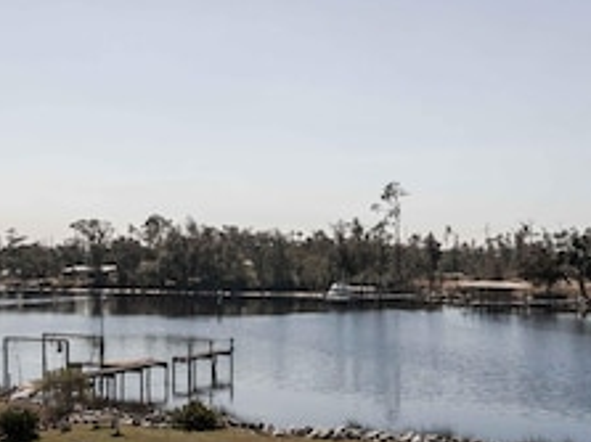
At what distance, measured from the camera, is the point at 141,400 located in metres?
34.8

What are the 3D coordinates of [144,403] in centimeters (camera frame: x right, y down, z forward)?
(-555, 673, 3298)

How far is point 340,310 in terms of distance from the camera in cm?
7843

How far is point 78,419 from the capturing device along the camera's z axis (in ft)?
76.9

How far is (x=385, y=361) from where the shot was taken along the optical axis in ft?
147

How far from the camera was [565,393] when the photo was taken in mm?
33500

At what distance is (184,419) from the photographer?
76.1 feet

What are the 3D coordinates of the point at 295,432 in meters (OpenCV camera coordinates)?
(-0.01, 5.70, 24.11)

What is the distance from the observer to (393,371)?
41.0 meters

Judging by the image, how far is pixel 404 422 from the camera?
94.7 ft

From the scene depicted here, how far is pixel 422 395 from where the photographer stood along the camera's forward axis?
1352 inches

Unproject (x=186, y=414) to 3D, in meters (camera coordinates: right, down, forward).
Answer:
(-2.82, 5.02, 23.24)
